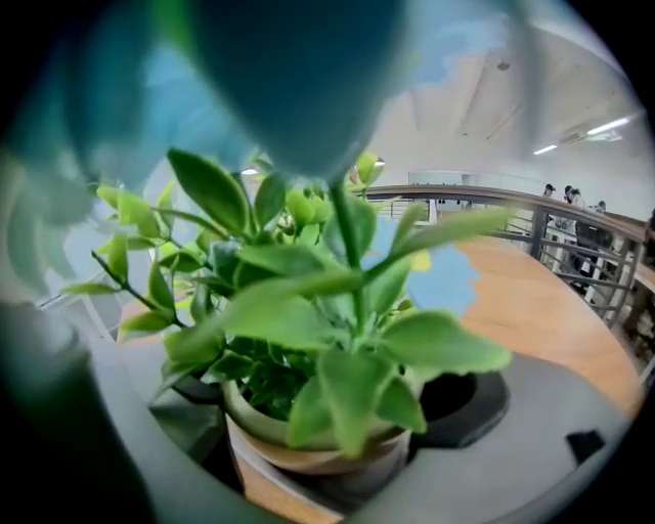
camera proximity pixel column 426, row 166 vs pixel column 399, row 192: pixel column 399, row 192
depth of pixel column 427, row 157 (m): 4.78
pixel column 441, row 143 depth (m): 4.19
